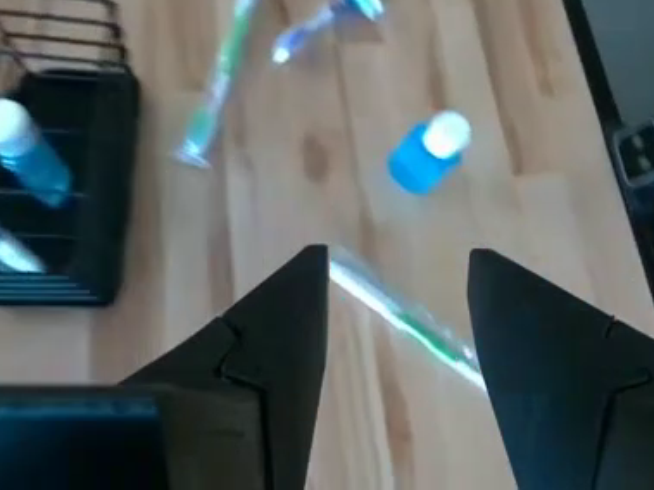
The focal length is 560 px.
left/right distance from the fingertips to the plastic-wrapped toothbrush at 201,130
(in mm) Digits only. Use signs: + is right. -> -113
Does the small blue bottle at 427,156 appear on the left or right relative to the tool tip? -> right
how much further does the gripper need to advance to be level with the small blue bottle at 427,156
(in mm) Digits only. -> 247
